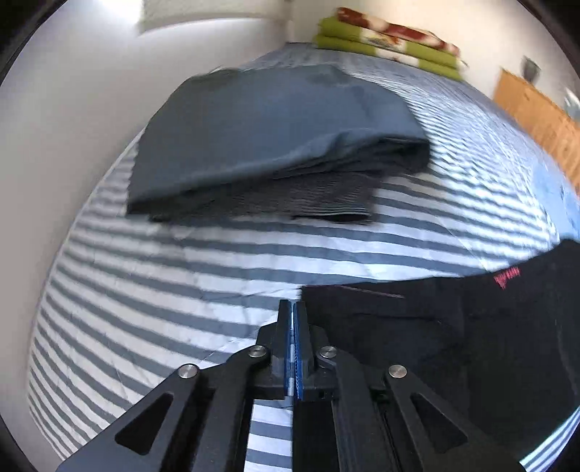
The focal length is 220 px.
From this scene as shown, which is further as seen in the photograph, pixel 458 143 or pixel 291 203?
pixel 458 143

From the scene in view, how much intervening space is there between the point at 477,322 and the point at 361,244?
0.438 feet

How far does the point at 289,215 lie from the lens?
212 mm

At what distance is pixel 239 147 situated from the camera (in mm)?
173

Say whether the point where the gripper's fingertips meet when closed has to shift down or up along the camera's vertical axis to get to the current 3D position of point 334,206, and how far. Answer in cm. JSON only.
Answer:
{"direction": "up", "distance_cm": 6.9}

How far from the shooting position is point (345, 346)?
140 mm

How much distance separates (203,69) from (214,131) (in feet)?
1.529

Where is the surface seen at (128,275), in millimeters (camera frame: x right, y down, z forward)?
(-171, 30, 191)

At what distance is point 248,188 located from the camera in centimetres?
18.2

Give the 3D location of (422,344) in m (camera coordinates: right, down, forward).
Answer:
(0.100, 0.073, 0.138)

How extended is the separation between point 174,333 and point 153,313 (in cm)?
3.1

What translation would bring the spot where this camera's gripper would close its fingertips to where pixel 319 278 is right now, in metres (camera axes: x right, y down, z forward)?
(0.023, -0.010, 0.045)

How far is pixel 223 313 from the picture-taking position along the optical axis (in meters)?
0.167

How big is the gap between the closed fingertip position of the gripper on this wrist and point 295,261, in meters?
0.058

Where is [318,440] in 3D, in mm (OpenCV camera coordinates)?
(18, 124, 105)

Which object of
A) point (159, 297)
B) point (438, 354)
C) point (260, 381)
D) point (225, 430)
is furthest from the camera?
point (159, 297)

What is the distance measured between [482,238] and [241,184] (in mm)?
281

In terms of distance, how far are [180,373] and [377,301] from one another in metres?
0.143

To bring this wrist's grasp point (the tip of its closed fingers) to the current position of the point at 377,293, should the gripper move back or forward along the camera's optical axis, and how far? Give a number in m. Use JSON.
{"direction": "forward", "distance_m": 0.032}

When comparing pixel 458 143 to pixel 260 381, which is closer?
pixel 260 381

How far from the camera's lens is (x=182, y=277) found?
18.5 cm

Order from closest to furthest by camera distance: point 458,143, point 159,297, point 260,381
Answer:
point 260,381 < point 159,297 < point 458,143

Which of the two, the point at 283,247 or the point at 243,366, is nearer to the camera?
the point at 243,366

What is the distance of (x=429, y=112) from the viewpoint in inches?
15.94

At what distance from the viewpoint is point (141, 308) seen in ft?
0.564

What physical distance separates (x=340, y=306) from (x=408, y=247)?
90 millimetres

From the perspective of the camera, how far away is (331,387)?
0.062 meters
